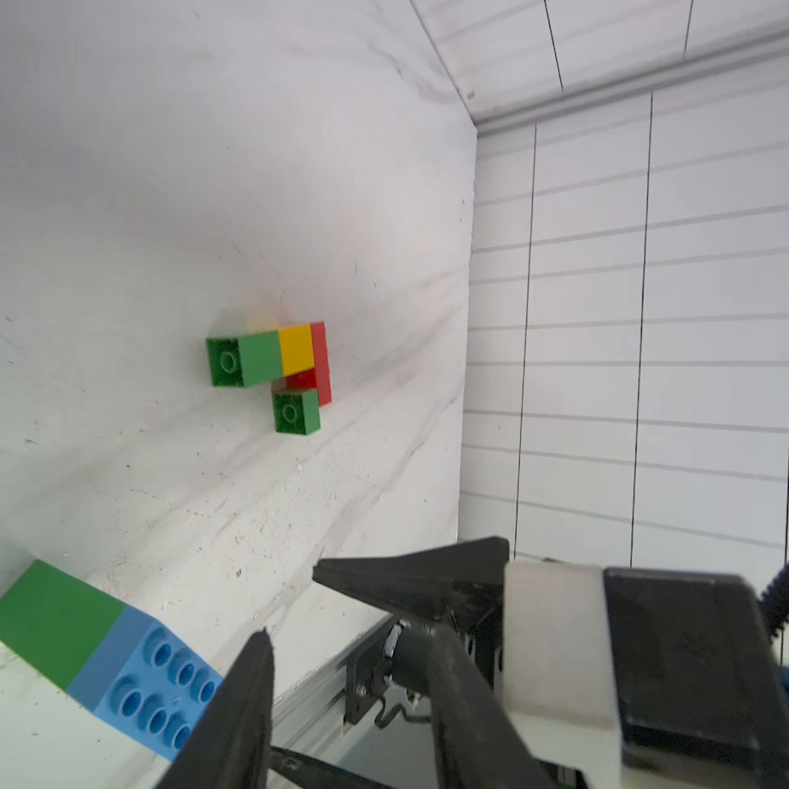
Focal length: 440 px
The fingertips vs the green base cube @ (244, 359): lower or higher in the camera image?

Lower

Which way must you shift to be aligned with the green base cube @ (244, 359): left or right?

Left

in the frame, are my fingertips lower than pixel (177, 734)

No

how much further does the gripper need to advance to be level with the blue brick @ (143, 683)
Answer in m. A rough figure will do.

0.04m

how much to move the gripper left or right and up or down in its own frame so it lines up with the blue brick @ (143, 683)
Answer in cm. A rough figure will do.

Left by 7cm; down by 7cm

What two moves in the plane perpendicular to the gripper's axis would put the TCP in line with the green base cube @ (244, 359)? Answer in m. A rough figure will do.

Left by 0.06m; down by 0.02m

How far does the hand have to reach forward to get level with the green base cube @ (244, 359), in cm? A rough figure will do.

20cm

